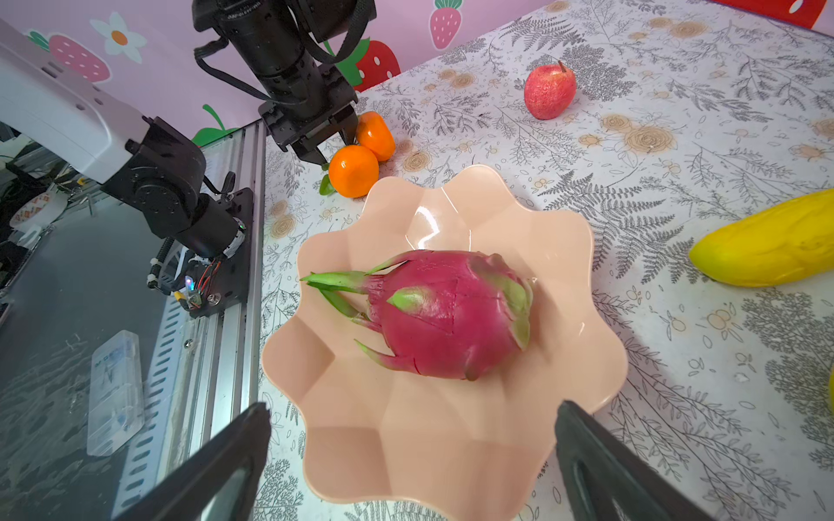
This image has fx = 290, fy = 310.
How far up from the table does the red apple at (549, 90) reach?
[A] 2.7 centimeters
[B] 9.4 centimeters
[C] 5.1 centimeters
[C]
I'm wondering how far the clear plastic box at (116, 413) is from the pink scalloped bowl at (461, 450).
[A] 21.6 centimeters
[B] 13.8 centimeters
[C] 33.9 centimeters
[C]
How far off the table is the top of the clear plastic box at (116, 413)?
2.0 centimeters
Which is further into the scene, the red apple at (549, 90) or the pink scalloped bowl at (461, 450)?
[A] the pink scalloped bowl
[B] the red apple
[B]
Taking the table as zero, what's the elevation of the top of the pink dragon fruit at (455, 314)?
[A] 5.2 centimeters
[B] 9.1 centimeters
[B]
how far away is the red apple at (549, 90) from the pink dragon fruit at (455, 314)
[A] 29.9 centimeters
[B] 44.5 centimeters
[A]
